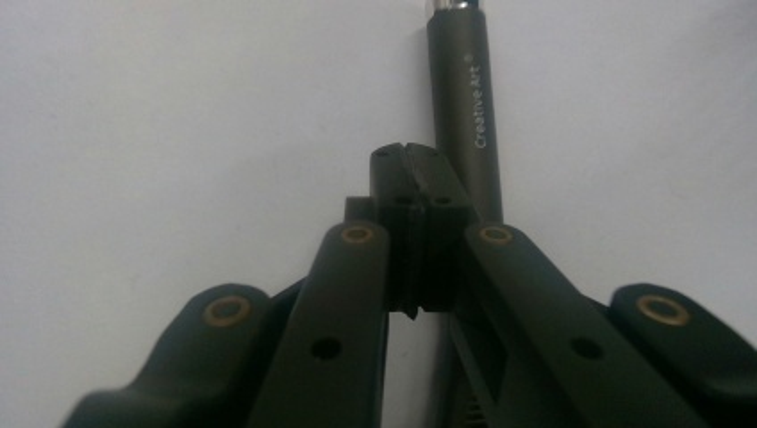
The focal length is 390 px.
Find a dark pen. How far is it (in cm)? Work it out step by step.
Pixel: (457, 45)
Edge pixels: (435, 113), (492, 108)
Size in pixels = sqrt((492 - 435)^2 + (113 - 108)^2) = 57 px
Actual size: about 1.7 cm
Distance from the camera = focal length * actual size / size in pixels = 390 * 1.7 / 57 = 11.6 cm
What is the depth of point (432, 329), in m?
0.123
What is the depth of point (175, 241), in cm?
12.3
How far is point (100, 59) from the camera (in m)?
0.130
